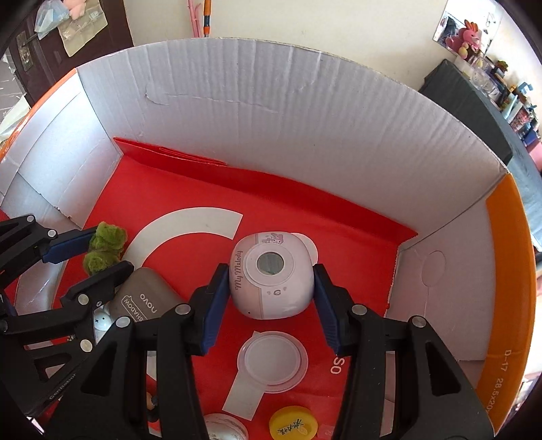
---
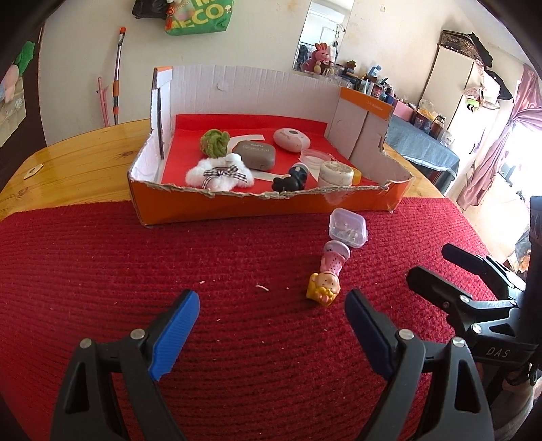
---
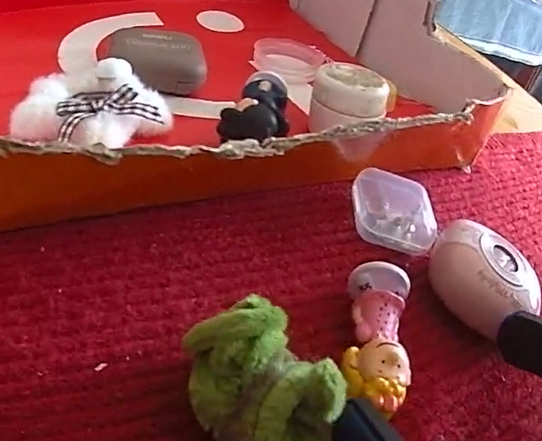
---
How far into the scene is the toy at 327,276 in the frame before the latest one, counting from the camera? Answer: 127 mm.
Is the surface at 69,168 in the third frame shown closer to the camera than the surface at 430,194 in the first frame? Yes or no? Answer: No.
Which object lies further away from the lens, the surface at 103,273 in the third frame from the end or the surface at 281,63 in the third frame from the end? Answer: The surface at 103,273 in the third frame from the end.
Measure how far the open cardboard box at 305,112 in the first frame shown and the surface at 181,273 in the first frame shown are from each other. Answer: 119 mm.
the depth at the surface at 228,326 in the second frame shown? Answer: 112 mm.
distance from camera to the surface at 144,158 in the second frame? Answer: 140 mm.
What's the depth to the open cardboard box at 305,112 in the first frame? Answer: 86 mm.
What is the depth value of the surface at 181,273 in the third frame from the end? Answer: 125 mm.
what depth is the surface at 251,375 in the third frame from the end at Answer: 99 mm.
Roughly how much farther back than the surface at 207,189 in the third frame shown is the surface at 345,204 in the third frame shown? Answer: 33 mm.
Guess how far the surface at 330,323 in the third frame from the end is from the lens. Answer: 77 mm.
